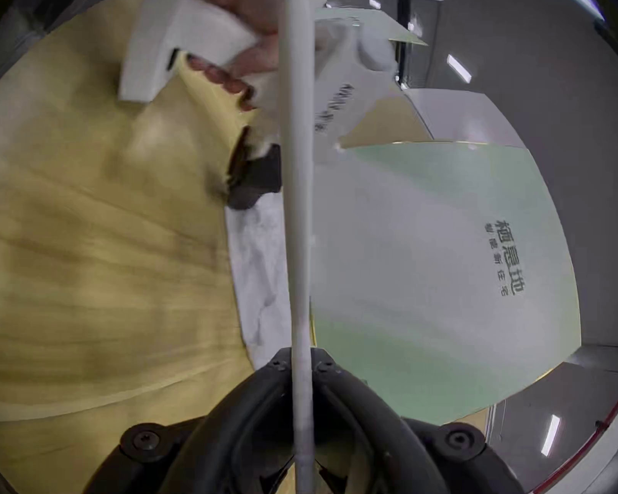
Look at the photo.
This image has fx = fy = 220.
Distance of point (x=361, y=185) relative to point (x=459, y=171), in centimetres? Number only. 46.9
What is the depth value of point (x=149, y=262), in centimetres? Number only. 13.6
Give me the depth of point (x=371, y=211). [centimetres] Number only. 77.5
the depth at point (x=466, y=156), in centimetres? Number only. 79.8
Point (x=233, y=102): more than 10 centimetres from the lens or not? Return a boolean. True
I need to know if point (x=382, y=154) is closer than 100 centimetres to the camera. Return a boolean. True
